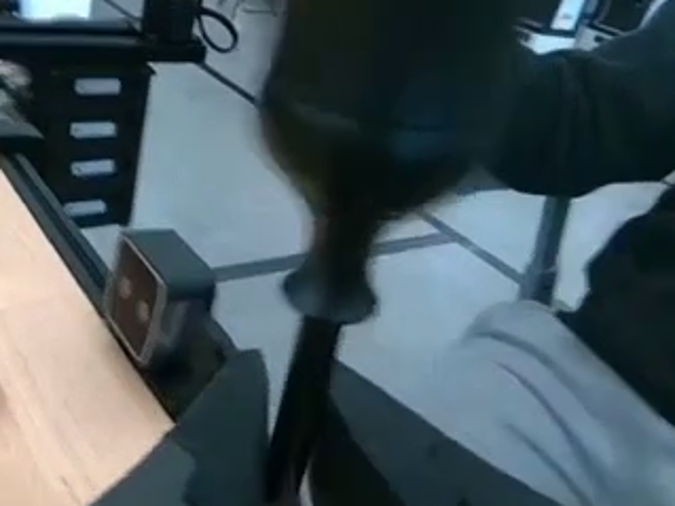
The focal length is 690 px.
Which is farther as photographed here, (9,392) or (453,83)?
(9,392)

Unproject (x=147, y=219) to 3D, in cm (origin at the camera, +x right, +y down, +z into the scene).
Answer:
(-58.5, -10.4, 204.5)

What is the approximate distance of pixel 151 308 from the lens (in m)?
0.273

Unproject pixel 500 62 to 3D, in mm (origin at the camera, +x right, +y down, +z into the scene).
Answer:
(15, -18, 70)

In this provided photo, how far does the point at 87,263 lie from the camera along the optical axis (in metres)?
0.354

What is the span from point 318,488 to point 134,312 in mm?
208

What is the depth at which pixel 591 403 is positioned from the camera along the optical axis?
56.7 centimetres

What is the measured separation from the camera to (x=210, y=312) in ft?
0.914

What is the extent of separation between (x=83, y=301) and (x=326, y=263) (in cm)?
27.7

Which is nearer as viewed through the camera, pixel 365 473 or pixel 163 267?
pixel 365 473

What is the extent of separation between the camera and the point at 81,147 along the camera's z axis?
674 mm

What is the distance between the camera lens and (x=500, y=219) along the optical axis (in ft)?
8.874

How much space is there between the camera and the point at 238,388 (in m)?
0.088

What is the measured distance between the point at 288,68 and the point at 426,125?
0.015 m

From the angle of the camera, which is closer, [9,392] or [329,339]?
[329,339]

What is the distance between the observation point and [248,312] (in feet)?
5.788

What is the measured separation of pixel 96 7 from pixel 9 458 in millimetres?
3866

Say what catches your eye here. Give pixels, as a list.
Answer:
- stem [299,380]
